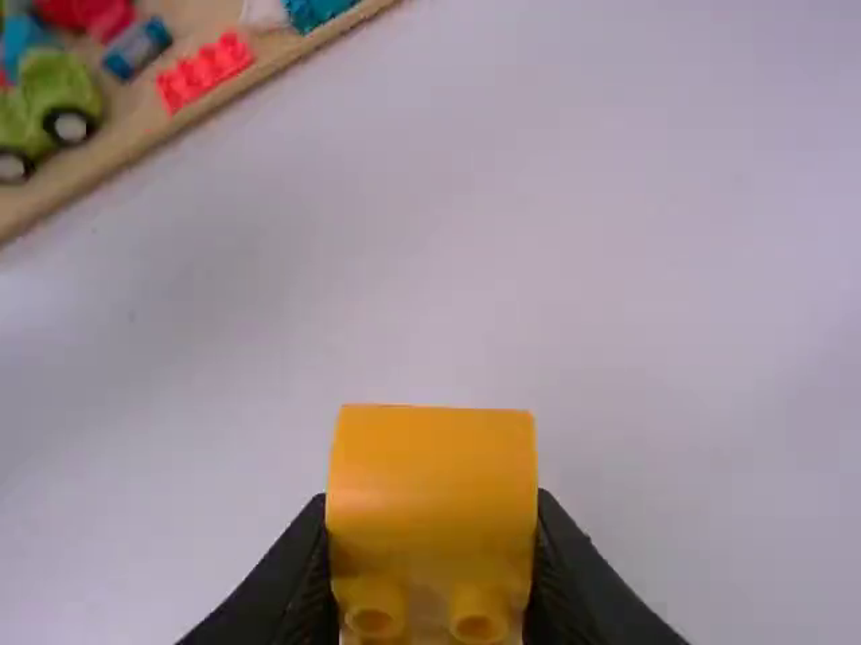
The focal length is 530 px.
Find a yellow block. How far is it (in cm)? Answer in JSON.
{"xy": [432, 500], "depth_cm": 7.9}
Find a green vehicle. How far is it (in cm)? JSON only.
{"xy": [51, 110], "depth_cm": 33.1}
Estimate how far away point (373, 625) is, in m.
0.085
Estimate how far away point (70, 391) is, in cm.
29.5
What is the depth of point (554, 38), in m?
0.300
